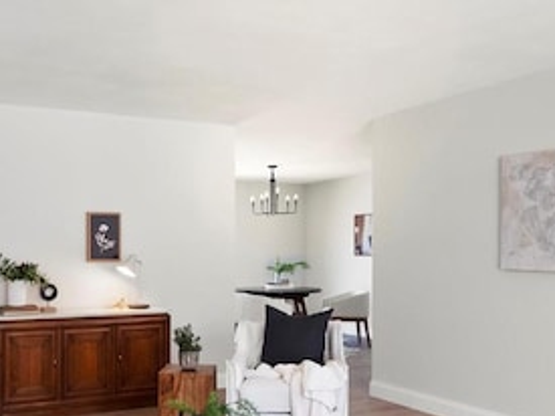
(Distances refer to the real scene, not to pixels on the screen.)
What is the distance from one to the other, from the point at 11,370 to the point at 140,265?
144 centimetres

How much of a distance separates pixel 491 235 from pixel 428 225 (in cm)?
59

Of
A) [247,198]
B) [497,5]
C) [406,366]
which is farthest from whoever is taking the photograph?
[247,198]

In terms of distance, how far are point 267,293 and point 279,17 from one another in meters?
5.94

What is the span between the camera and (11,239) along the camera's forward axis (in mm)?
5073

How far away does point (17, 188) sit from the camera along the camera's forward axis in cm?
512

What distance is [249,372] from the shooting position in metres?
3.83

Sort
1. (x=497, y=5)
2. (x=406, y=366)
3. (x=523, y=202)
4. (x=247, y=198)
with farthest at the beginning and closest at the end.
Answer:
(x=247, y=198) → (x=406, y=366) → (x=523, y=202) → (x=497, y=5)

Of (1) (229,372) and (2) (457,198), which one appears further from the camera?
(2) (457,198)

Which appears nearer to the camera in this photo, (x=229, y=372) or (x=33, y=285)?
(x=229, y=372)

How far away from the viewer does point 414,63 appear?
4.28m

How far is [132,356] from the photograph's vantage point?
5.07 metres

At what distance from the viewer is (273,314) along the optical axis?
14.2 ft

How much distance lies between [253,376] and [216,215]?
2.44 metres

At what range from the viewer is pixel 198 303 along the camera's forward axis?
5.89 m

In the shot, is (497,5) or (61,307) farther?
(61,307)

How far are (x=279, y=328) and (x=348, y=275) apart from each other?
596cm

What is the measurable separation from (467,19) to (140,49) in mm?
1713

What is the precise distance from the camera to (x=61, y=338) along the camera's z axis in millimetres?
4781

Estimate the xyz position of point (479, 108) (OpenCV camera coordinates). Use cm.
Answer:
(139, -68, 501)

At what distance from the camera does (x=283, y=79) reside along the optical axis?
4.54 m

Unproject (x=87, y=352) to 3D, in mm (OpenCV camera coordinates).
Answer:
(-1424, 1081, 4885)

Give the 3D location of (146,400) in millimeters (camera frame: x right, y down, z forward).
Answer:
(-1027, 1505, 5100)
